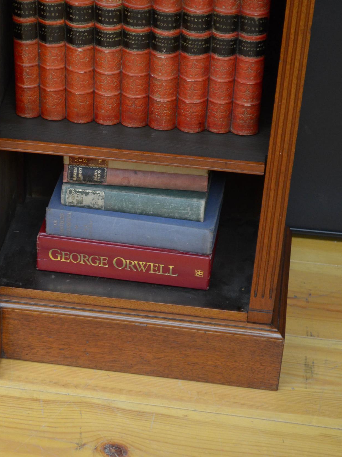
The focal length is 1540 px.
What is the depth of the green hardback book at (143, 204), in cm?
211.3
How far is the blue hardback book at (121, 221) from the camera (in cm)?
211.7
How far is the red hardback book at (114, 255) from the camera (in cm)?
213.3
